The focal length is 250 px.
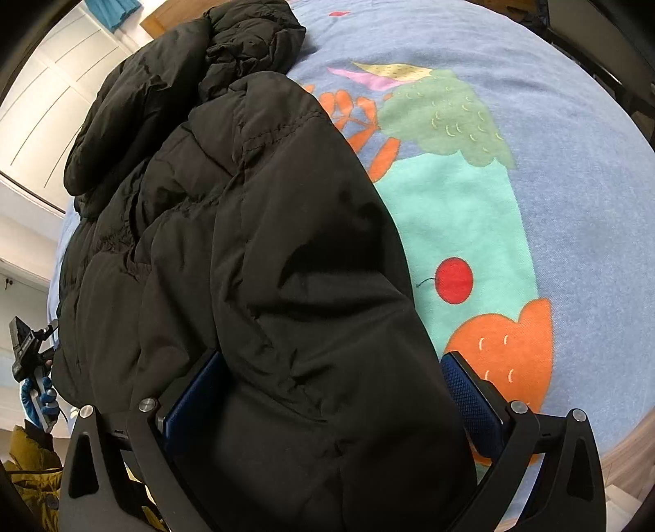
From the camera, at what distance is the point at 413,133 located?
128mm

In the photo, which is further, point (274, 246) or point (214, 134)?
point (214, 134)

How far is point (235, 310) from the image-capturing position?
0.097 m

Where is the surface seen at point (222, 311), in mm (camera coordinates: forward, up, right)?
(97, -14, -46)

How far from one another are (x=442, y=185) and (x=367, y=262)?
0.063 m

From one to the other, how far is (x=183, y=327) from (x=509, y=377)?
15.3cm

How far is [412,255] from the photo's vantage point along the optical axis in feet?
0.371

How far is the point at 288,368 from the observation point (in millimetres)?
90

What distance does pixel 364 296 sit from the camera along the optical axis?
0.089 m

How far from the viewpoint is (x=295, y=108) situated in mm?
103

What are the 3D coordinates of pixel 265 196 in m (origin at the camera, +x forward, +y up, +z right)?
(0.094, 0.033, -0.027)

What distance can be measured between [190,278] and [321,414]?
0.087m

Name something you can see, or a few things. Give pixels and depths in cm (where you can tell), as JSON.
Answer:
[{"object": "blue blanket", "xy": [573, 172]}, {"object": "black puffer jacket", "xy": [229, 213], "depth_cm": 10.0}]

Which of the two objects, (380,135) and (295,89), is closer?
(295,89)

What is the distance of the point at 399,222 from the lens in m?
0.117

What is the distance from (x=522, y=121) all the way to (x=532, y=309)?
0.122 meters

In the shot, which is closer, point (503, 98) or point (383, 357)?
point (383, 357)

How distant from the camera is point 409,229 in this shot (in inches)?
4.54
